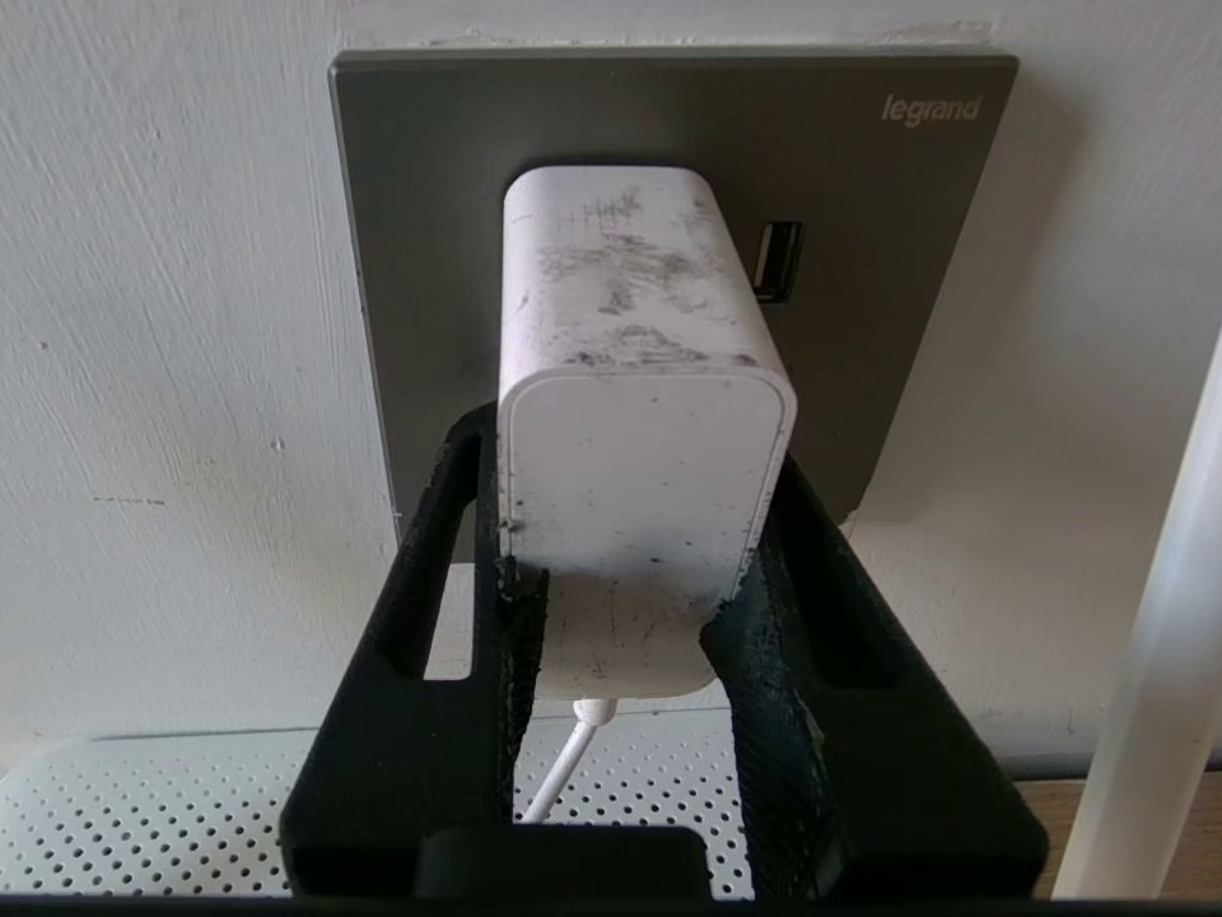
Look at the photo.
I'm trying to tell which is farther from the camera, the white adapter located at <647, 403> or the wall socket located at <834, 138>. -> wall socket
